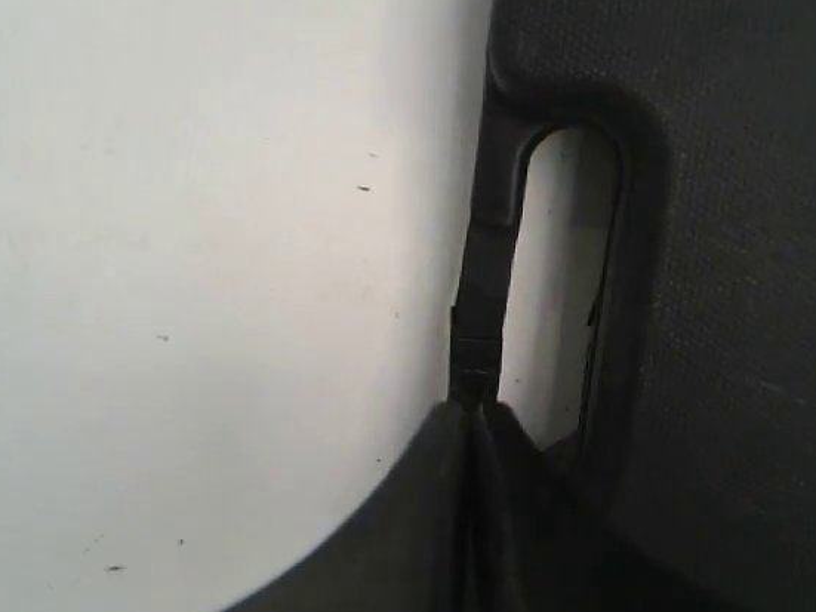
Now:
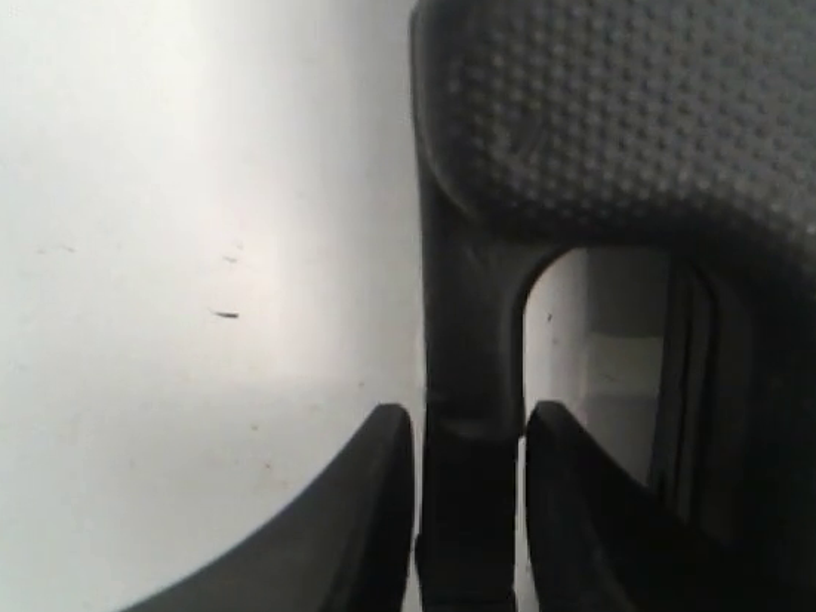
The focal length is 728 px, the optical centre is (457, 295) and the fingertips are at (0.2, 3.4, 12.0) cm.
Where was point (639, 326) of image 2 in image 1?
[597, 219]
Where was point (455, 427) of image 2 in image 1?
[480, 214]
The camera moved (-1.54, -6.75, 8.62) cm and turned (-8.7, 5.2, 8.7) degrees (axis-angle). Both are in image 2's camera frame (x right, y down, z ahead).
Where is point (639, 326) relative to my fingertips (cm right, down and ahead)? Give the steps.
Same point in image 1: (597, 219)
Lens distortion: small
Corrected for the turn = (597, 219) rotated by (8.7, -5.2, -8.7) degrees = (511, 91)
Parallax in y = 91 − 326 = -235 px
Pixels from centre = 91 − 295 = -204 px
Depth = (focal length × move down − pixels from centre × move ahead) ÷ parallax = (728 × (-6.75) − (-204) × 8.62) ÷ (-235) = (-4914 − (-1758.48)) ÷ (-235) = -3155.52 ÷ (-235) = 13.4 cm
Right of the camera = (x − centre x) × depth ÷ focal length = (639 − 457) × 13.4 ÷ 728 = 3.4 cm
Down from the camera = (y − centre y) × depth ÷ focal length = (326 − 295) × 13.4 ÷ 728 = 0.6 cm
From the fingertips = (right, down, depth) − fingertips = (3.4, 0.6, 13.4) − (0.2, 3.4, 12.0) = (3.2, -2.8, 1.4) cm
If I closed now, would that point be between the fingertips? no
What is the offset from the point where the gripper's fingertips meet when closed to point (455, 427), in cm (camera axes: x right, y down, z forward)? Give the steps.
Same point in image 1: (480, 214)
Lens distortion: small
Corrected for the turn = (480, 214) rotated by (8.7, -5.2, -8.7) degrees = (392, 102)
Parallax in y = 102 − 427 = -325 px
Pixels from centre = 102 − 295 = -193 px
Depth = (focal length × move down − pixels from centre × move ahead) ÷ parallax = (728 × (-6.75) − (-193) × 8.62) ÷ (-325) = (-4914 − (-1663.66)) ÷ (-325) = -3250.34 ÷ (-325) = 10.0 cm
Right of the camera = (x − centre x) × depth ÷ focal length = (455 − 457) × 10.0 ÷ 728 = 0.0 cm
Down from the camera = (y − centre y) × depth ÷ focal length = (427 − 295) × 10.0 ÷ 728 = 1.8 cm
From the fingertips = (right, down, depth) − fingertips = (0.0, 1.8, 10.0) − (0.2, 3.4, 12.0) = (-0.2, -1.6, -2.0) cm
If I closed now, would that point be between the fingertips? no
